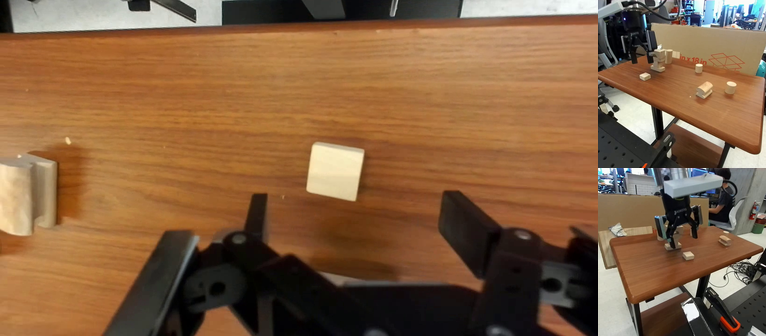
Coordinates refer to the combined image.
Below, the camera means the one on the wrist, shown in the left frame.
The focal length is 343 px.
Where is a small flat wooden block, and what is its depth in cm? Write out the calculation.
Pixel: (335, 173)
Endpoints: (329, 196), (339, 144)
Apparent size = sqrt((339 - 329)^2 + (196 - 144)^2) = 53 px
True size: about 3.4 cm
Distance from the camera = focal length * true size / apparent size = 343 * 3.4 / 53 = 22.0 cm
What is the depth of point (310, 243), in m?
0.240
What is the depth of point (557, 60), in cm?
18.7
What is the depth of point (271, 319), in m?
0.100
